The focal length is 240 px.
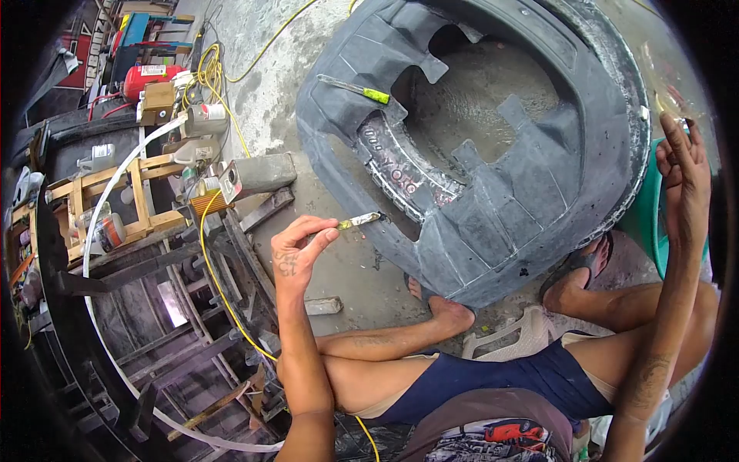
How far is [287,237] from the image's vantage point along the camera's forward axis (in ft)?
1.049

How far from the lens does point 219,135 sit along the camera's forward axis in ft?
3.410

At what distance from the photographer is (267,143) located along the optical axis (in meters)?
0.850

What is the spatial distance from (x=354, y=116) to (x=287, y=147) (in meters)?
0.529

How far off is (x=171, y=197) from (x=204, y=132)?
1.019 metres

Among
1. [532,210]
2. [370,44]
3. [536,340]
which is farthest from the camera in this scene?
[536,340]

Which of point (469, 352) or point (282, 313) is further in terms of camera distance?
point (469, 352)

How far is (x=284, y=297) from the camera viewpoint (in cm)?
32.5

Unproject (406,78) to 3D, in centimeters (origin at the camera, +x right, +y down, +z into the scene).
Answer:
(9.8, -37.5, 49.3)

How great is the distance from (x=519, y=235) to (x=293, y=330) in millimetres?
360

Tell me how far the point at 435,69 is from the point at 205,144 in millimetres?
1187

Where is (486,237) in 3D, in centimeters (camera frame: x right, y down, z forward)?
(16.7, 1.1, 30.0)

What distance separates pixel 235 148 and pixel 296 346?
102.1 cm

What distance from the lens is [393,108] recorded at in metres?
0.349

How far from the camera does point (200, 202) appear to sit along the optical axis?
0.896 metres

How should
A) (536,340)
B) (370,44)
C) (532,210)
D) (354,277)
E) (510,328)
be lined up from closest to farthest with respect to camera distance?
1. (532,210)
2. (370,44)
3. (536,340)
4. (510,328)
5. (354,277)

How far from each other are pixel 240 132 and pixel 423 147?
2.822 feet

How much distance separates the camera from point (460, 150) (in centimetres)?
31.2

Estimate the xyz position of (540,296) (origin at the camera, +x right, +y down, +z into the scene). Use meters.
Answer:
(0.472, 0.181, 0.494)

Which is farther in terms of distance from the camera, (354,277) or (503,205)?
(354,277)

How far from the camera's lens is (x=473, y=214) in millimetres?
299

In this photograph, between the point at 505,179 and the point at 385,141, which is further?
the point at 385,141

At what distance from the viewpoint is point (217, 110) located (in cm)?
90.0
